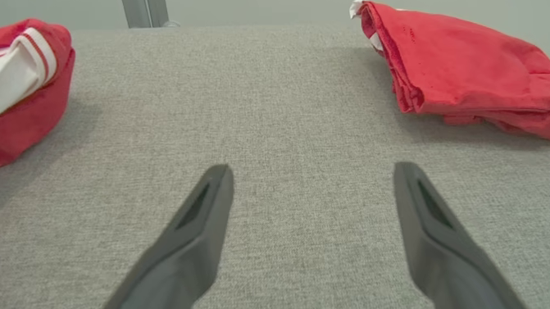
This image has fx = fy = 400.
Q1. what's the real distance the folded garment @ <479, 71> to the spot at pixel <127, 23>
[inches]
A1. 23.5

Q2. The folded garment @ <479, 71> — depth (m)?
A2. 0.258

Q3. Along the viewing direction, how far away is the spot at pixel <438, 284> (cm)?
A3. 8.1

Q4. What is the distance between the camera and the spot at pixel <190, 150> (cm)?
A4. 24.5

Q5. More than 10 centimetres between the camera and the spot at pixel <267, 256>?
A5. Yes.

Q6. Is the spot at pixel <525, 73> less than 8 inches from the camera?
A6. No.

